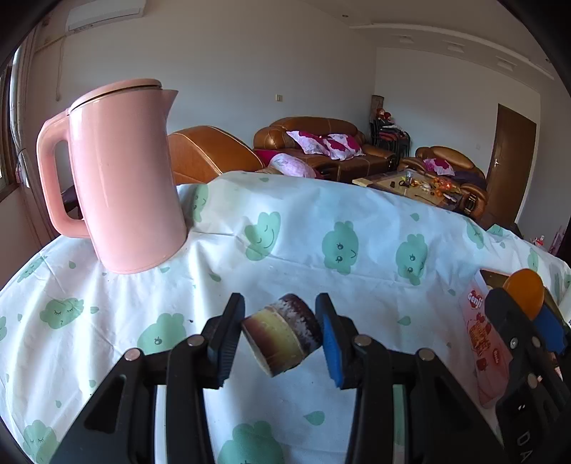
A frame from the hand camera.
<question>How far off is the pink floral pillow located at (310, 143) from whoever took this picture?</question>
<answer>212.2 cm</answer>
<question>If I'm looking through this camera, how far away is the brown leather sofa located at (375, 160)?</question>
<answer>267.1 cm</answer>
